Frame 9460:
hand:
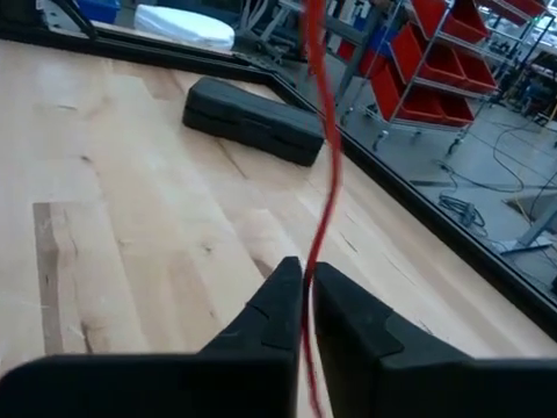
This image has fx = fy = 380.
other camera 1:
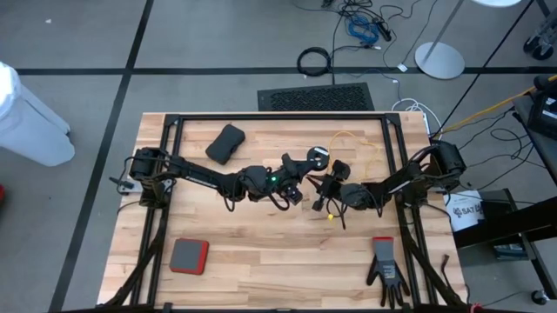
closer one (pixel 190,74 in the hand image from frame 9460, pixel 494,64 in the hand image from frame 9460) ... Pixel 190,74 in the hand image from frame 9460.
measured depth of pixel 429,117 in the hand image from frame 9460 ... 316 cm.
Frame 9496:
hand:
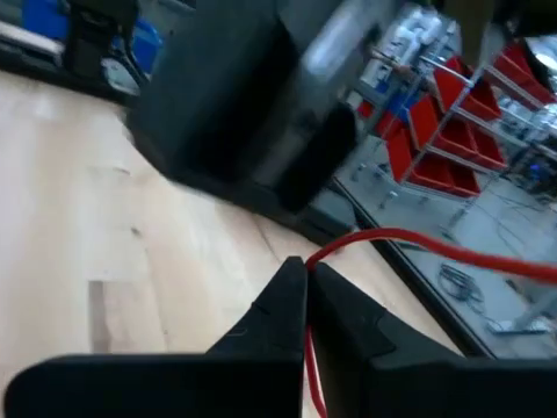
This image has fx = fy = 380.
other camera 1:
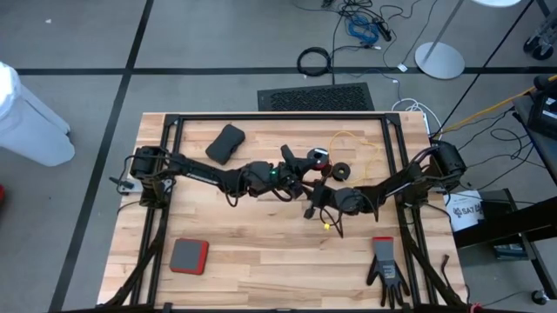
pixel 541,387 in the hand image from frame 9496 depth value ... 4 cm.
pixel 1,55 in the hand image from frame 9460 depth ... 40 cm.
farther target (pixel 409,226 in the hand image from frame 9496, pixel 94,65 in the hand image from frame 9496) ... Pixel 409,226 in the hand image from frame 9496.
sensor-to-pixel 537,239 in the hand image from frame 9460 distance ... 255 cm.
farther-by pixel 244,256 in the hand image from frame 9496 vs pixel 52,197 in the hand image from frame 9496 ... 6 cm.
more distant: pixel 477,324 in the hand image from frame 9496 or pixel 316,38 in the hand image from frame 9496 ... Pixel 477,324 in the hand image from frame 9496.
